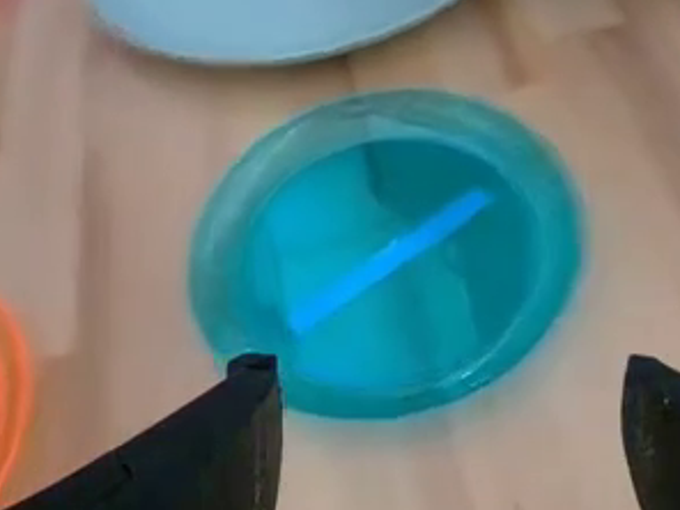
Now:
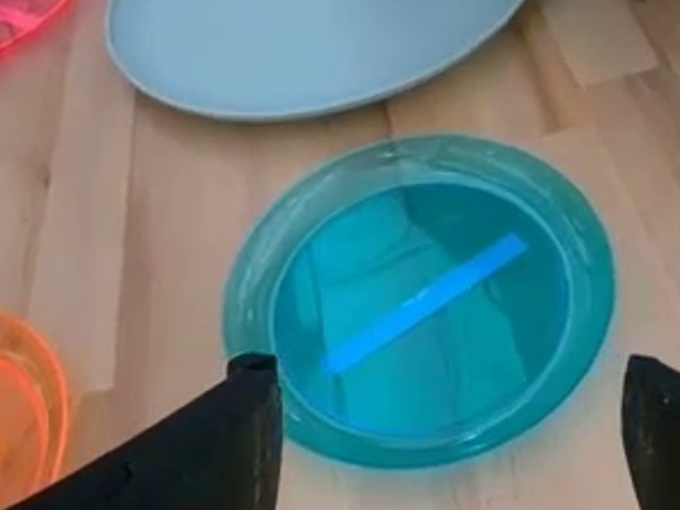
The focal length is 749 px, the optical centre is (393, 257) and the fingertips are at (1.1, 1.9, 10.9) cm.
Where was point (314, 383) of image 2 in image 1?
[285, 338]
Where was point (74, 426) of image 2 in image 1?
[34, 392]
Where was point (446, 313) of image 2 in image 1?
[416, 265]
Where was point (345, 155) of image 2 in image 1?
[310, 109]
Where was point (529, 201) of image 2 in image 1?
[497, 156]
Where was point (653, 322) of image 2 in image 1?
[622, 274]
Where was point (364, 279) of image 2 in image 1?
[333, 233]
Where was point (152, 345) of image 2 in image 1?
[114, 307]
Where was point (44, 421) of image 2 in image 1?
[2, 388]
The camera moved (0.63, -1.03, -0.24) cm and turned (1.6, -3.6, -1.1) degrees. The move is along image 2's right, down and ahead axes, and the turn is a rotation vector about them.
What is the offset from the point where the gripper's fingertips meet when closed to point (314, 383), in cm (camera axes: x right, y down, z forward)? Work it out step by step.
Same point in image 1: (285, 338)
Lens distortion: small
Corrected for the turn = (285, 338) rotated by (-1.6, 3.6, 1.1) degrees = (331, 357)
Parallax in y = 357 − 383 = -26 px
Pixels from centre = 357 − 257 = 100 px
Depth = (focal length × move down − pixels from centre × move ahead) / parallax = (749 × (-1.03) − 100 × (-0.24)) / (-26) = (-771.47 − (-24)) / (-26) = -747.47 / (-26) = 28.7 cm
Right of the camera = (x − centre x) × depth / focal length = (314 − 393) × 28.7 / 749 = -3.0 cm
Down from the camera = (y − centre y) × depth / focal length = (383 − 257) × 28.7 / 749 = 4.8 cm
Offset = (right, down, depth) − fingertips = (-3.0, 4.8, 28.7) − (1.1, 1.9, 10.9) = (-4.1, 2.9, 17.8) cm
If I closed now, would that point be between the fingertips? no
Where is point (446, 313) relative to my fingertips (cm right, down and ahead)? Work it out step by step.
Same point in image 1: (416, 265)
Lens distortion: small
Corrected for the turn = (416, 265) rotated by (-1.6, 3.6, 1.1) degrees = (463, 287)
Parallax in y = 287 − 313 = -26 px
Pixels from centre = 287 − 257 = 30 px
Depth = (focal length × move down − pixels from centre × move ahead) / parallax = (749 × (-1.03) − 30 × (-0.24)) / (-26) = (-771.47 − (-7.2)) / (-26) = -764.27 / (-26) = 29.4 cm
Right of the camera = (x − centre x) × depth / focal length = (446 − 393) × 29.4 / 749 = 2.1 cm
Down from the camera = (y − centre y) × depth / focal length = (313 − 257) × 29.4 / 749 = 2.2 cm
Offset = (right, down, depth) − fingertips = (2.1, 2.2, 29.4) − (1.1, 1.9, 10.9) = (1.0, 0.3, 18.5) cm
If I closed now, would that point be between the fingertips? no
